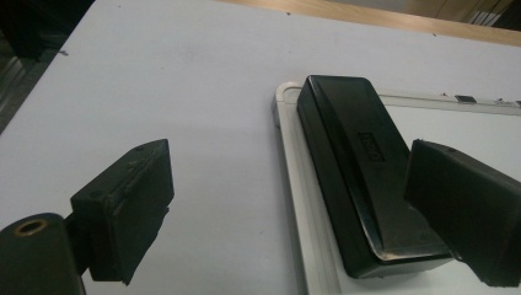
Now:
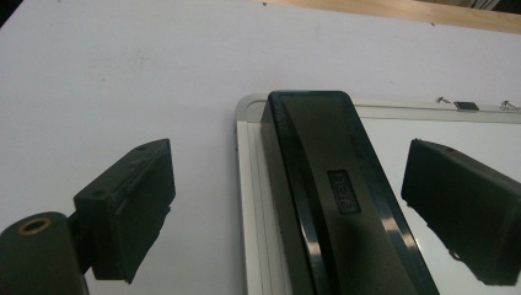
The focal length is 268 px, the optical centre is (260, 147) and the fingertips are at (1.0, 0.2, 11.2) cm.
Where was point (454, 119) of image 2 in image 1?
[456, 109]
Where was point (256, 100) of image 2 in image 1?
[290, 86]
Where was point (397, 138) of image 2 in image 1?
[408, 122]
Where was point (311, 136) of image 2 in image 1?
[343, 108]
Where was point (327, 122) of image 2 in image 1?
[354, 99]
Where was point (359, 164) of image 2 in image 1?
[381, 129]
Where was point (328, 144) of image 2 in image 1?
[357, 114]
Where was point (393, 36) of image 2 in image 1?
[400, 43]
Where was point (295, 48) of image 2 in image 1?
[317, 50]
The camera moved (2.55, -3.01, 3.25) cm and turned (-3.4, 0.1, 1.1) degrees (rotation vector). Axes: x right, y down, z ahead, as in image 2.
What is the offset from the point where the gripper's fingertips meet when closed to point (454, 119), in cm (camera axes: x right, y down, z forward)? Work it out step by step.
Match in image 1: (456, 109)
Lens distortion: small
Without the rotation = (456, 109) rotated by (3.4, -0.1, -1.1) degrees = (456, 89)
Disparity in y = 89 − 119 = -30 px
Pixels from centre = 89 − 147 = -58 px
Depth = (focal length × move down − pixels from centre × move ahead) / disparity = (268 × (-3.01) − (-58) × 3.25) / (-30) = (-806.68 − (-188.5)) / (-30) = -618.18 / (-30) = 20.6 cm
Right of the camera = (x − centre x) × depth / focal length = (454 − 260) × 20.6 / 268 = 14.9 cm
Down from the camera = (y − centre y) × depth / focal length = (119 − 147) × 20.6 / 268 = -2.2 cm
From the fingertips = (right, down, depth) − fingertips = (14.9, -2.2, 20.6) − (1.0, 0.2, 11.2) = (13.9, -2.4, 9.4) cm
If I closed now, would that point be between the fingertips? no
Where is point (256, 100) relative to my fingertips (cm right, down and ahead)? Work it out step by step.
Match in image 1: (290, 86)
Lens distortion: small
Without the rotation = (290, 86) rotated by (3.4, -0.1, -1.1) degrees = (289, 68)
Disparity in x = 289 − 256 = 33 px
Pixels from centre = 289 − 260 = 29 px
Depth = (focal length × move right − pixels from centre × move ahead) / disparity = (268 × 2.55 − 29 × 3.25) / 33 = (683.4 − 94.25) / 33 = 589.15 / 33 = 17.9 cm
Right of the camera = (x − centre x) × depth / focal length = (256 − 260) × 17.9 / 268 = -0.3 cm
Down from the camera = (y − centre y) × depth / focal length = (100 − 147) × 17.9 / 268 = -3.1 cm
From the fingertips = (right, down, depth) − fingertips = (-0.3, -3.1, 17.9) − (1.0, 0.2, 11.2) = (-1.3, -3.3, 6.7) cm
If I closed now, would that point be between the fingertips? no
